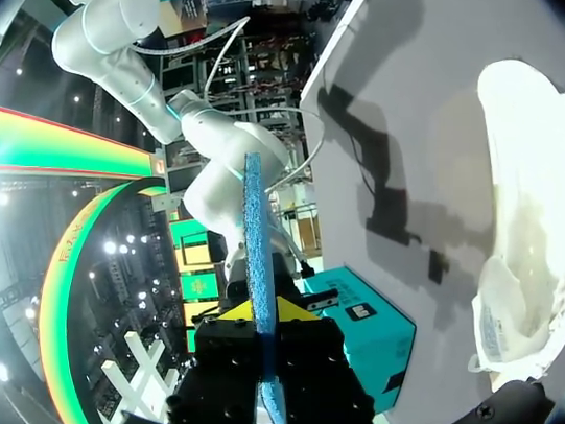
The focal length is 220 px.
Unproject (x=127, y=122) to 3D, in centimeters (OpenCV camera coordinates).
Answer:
(-468.3, -276.4, 512.6)

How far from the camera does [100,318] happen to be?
3.31m

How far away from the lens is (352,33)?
0.34 meters

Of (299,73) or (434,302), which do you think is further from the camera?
(299,73)

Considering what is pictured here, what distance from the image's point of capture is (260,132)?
0.33 meters

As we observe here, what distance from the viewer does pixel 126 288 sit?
15.086 ft

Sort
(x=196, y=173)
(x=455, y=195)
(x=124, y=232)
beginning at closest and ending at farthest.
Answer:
(x=455, y=195) < (x=196, y=173) < (x=124, y=232)

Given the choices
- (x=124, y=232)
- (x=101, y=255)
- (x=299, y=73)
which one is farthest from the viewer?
(x=124, y=232)

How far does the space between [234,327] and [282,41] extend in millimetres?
2968

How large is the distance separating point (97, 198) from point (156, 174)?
2474 millimetres

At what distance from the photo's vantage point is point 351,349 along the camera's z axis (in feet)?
0.99

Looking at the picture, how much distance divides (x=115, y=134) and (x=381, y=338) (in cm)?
688.0

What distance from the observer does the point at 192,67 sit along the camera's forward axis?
1920 millimetres

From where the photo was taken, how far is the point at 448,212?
23.4cm

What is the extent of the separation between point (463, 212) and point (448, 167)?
60mm

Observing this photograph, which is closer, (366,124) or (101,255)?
(366,124)

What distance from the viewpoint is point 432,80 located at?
0.20 meters

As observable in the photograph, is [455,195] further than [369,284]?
No

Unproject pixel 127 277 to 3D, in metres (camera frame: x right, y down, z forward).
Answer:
(-4.205, 1.752, 4.757)

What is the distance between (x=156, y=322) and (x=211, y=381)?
24.040 feet

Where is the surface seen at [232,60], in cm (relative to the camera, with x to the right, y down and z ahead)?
(-56.6, -175.3, 206.1)

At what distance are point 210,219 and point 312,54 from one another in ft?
9.12

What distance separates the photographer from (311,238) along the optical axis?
297.6cm
